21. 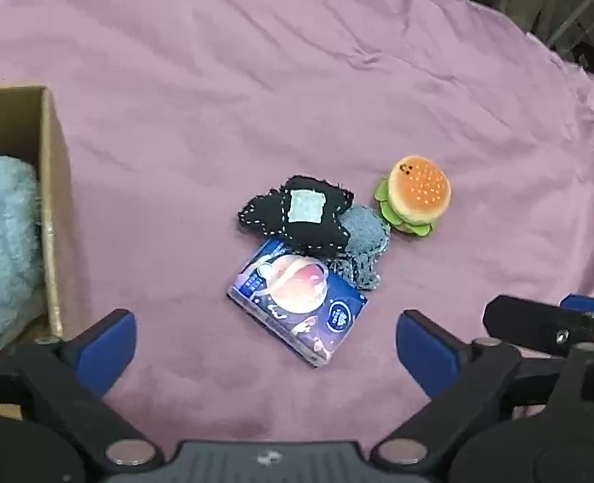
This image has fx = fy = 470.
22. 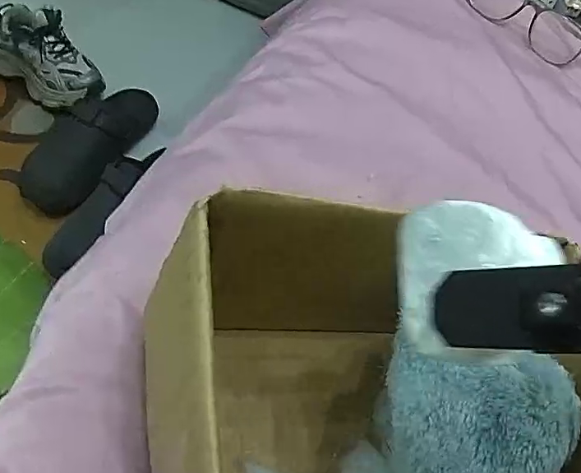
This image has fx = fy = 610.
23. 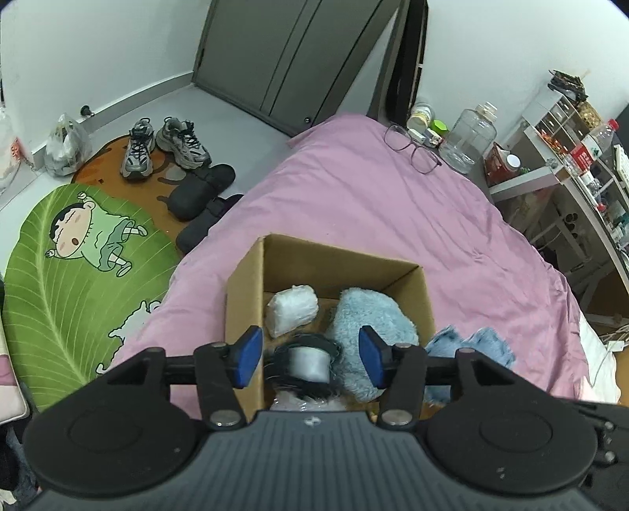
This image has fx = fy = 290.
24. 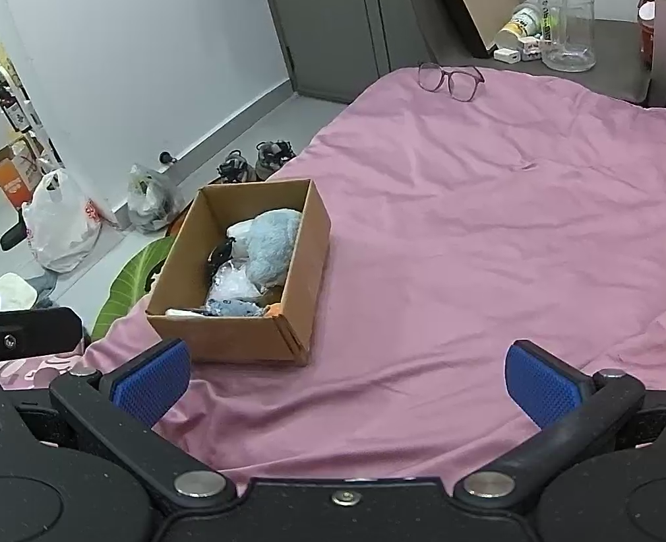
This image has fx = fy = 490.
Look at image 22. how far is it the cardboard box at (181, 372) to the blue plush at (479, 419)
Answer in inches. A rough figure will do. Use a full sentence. Between the cardboard box at (181, 372) and the blue plush at (479, 419), the distance is 4 inches.
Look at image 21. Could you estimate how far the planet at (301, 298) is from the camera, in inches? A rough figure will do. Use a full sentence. The planet at (301, 298) sits 11 inches from the camera.
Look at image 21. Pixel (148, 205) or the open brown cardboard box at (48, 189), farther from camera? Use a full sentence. Given pixel (148, 205) and the open brown cardboard box at (48, 189), the farther one from the lens is pixel (148, 205).
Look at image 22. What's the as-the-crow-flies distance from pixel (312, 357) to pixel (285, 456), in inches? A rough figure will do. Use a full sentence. Pixel (285, 456) lies at a distance from pixel (312, 357) of about 2 inches.
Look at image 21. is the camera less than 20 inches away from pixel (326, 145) yes
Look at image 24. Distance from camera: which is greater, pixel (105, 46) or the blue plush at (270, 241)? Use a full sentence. Depth comparison of pixel (105, 46) and the blue plush at (270, 241): the farther is pixel (105, 46).
